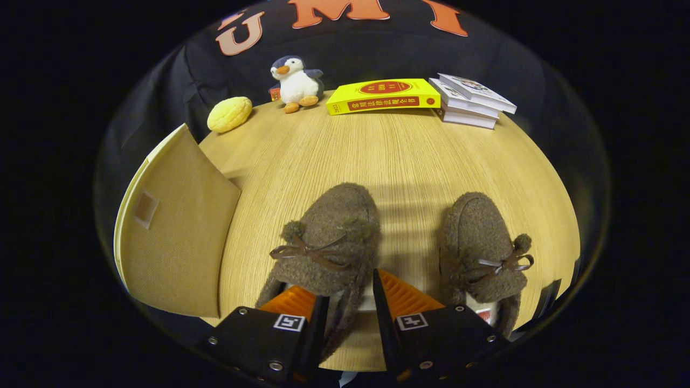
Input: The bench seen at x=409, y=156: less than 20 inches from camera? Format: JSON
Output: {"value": true}
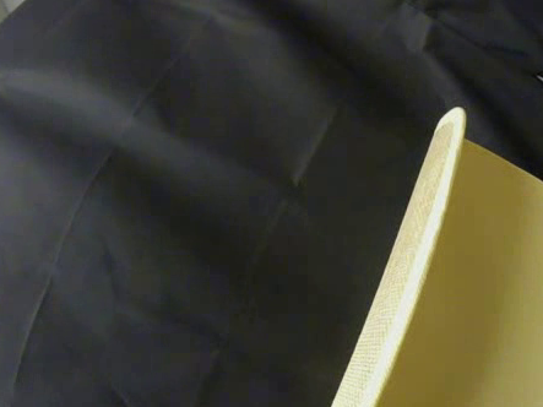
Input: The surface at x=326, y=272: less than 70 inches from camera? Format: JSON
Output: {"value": true}
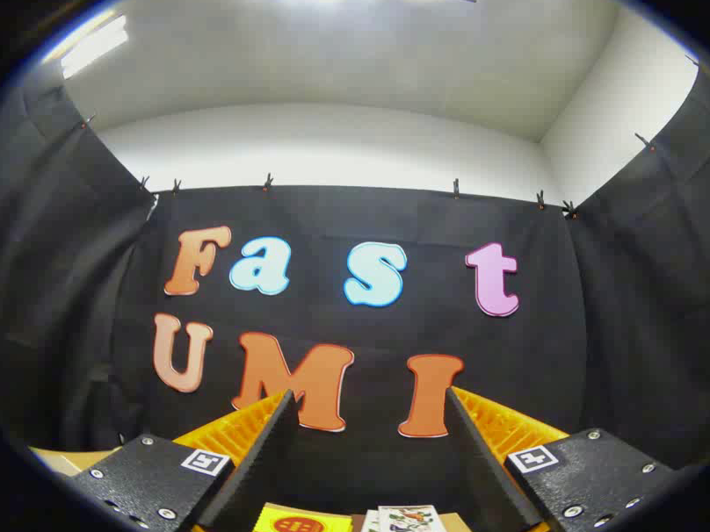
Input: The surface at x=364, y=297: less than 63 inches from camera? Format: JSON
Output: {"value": true}
